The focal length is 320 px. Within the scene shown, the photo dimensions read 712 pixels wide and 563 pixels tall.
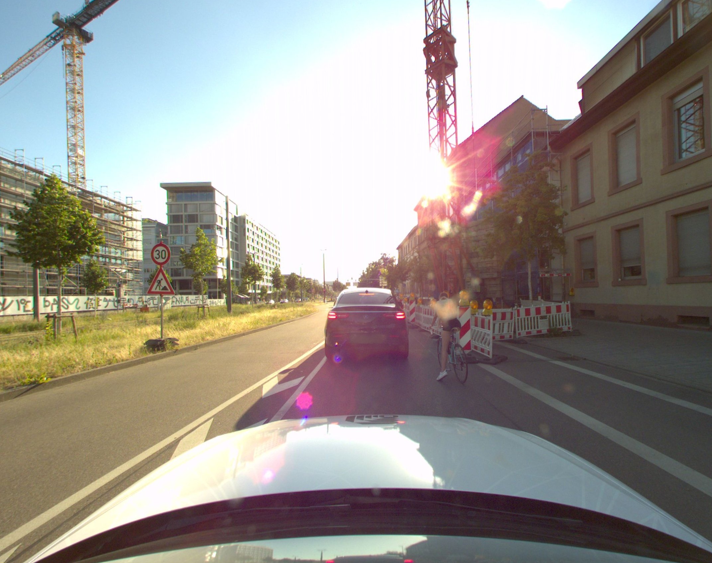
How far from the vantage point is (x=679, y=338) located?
330 inches

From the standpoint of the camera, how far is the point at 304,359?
7.78 meters

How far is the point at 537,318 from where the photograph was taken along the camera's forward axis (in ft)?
38.8

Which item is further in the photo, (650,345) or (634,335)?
(634,335)

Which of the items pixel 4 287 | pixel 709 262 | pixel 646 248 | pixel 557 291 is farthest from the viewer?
pixel 4 287

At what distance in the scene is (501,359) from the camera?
7.11m

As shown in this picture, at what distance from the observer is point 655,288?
34.9ft

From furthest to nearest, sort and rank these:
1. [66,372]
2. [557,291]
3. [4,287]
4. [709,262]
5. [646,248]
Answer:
[4,287] → [557,291] → [646,248] → [709,262] → [66,372]

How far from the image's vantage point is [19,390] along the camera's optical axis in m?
5.18

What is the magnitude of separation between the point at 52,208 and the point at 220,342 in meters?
7.04

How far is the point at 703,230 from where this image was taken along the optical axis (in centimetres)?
928

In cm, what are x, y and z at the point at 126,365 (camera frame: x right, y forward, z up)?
(-495, 712, -181)

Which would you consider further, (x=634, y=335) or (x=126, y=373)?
(x=634, y=335)

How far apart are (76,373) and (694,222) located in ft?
53.4

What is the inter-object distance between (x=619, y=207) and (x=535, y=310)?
19.7 feet

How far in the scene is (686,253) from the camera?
9.77m

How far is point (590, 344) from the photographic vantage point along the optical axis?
854 centimetres

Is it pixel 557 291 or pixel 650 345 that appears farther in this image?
pixel 557 291

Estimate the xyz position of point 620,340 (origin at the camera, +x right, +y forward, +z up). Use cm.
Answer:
(751, 883, -165)

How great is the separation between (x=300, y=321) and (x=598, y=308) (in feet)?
49.3

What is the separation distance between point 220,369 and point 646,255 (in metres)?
13.9

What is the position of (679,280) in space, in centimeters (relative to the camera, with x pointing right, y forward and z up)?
(1020, 979, 4)

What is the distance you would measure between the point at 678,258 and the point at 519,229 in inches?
192
